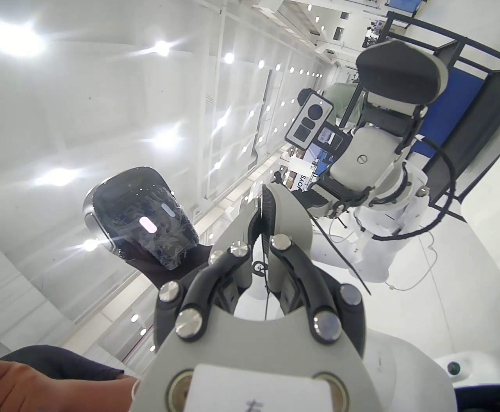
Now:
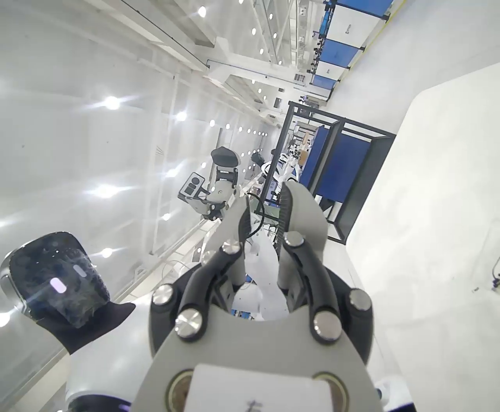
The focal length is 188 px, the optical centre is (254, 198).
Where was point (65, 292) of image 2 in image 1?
[156, 233]
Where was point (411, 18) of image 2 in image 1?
out of view
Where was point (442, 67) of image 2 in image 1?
out of view
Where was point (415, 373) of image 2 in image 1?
out of view
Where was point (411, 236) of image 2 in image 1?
out of view
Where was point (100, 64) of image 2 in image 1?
[146, 2]
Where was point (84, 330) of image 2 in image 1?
[176, 271]
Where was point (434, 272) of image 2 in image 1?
out of view
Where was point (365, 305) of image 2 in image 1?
on the gripper
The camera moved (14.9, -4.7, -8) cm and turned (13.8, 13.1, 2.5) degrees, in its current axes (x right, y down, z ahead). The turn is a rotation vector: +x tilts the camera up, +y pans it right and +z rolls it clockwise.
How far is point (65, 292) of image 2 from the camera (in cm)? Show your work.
In image 1: (156, 233)
Lens distortion: too large to triangulate
Depth by eye ≈ 36.4 cm
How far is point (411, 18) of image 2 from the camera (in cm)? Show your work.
In image 1: out of view, so can't triangulate
Depth by eye ≈ 241.9 cm
